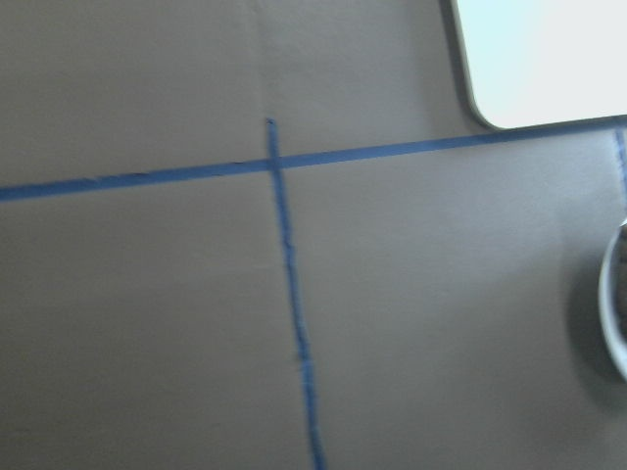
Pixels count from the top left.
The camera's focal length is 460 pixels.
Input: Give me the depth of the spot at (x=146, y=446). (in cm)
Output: around 32.5 cm
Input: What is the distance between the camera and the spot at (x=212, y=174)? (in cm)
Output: around 35.4 cm
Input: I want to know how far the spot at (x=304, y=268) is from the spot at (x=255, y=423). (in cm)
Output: around 12.5 cm
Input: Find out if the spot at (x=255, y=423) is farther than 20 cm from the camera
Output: yes
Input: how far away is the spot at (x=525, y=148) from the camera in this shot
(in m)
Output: around 0.453 m
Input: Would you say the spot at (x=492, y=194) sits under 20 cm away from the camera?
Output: no
